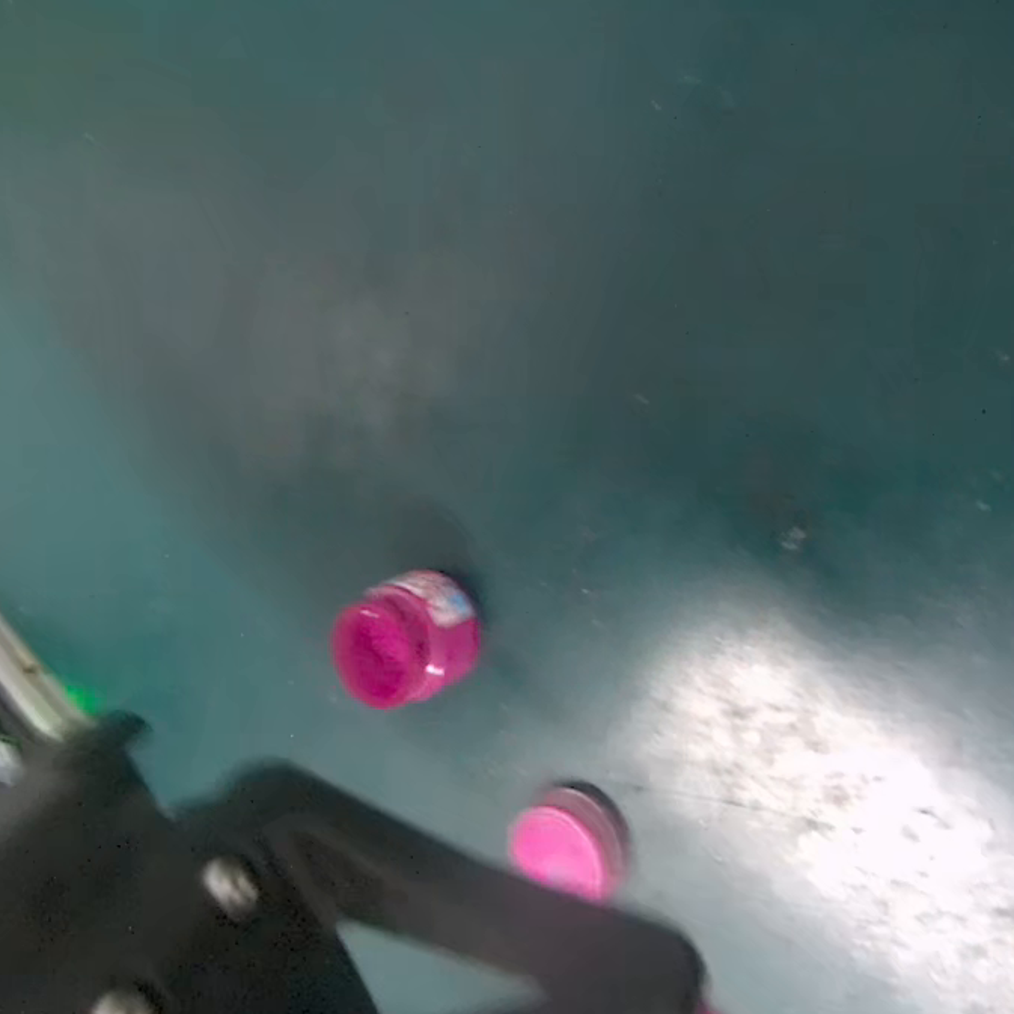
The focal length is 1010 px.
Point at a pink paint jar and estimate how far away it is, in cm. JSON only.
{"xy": [406, 636], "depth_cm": 29.0}
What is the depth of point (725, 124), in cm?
24.2
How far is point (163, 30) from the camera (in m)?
0.341
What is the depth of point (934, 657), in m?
0.237
